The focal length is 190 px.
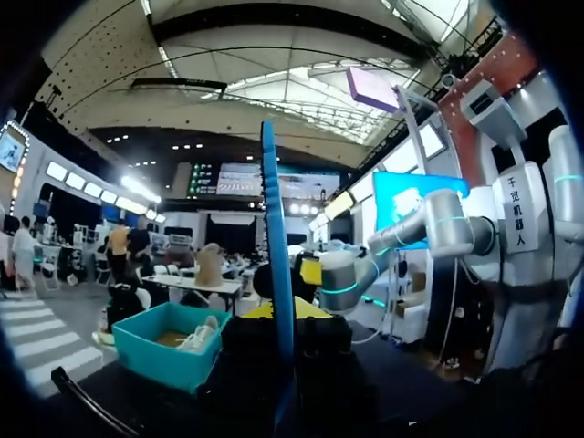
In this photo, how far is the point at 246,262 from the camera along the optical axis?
18.788ft

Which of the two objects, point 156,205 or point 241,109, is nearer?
point 241,109

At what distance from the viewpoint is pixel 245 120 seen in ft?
16.776

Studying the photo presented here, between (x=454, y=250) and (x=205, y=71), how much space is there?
6014 mm

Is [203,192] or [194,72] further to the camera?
[203,192]

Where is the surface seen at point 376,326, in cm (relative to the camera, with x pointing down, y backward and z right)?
(160.9, -250.9, 135.9)

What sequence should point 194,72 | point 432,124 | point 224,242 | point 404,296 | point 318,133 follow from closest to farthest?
point 404,296 < point 432,124 < point 194,72 < point 318,133 < point 224,242

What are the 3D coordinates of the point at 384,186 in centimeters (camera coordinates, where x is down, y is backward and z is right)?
(-29.9, -139.8, 76.0)

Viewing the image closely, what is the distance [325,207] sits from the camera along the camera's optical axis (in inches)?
244.39

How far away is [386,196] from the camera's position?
1388mm

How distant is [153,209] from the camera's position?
19.216 ft

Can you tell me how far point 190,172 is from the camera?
617.9cm

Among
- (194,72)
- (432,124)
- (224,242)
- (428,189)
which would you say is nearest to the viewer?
(428,189)

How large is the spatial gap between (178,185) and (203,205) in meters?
1.318

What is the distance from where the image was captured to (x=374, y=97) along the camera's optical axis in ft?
5.627

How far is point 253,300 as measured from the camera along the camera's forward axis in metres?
2.460

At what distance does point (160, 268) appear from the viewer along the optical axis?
296.6cm

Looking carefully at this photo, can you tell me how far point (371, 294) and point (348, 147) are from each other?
459.8cm

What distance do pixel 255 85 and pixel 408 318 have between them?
603.3 centimetres

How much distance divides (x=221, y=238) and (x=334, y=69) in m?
6.014

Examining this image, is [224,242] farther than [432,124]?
Yes

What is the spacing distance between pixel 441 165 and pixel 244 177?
5.813 metres

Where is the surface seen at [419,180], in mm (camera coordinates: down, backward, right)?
(-368, -1336, 1092)
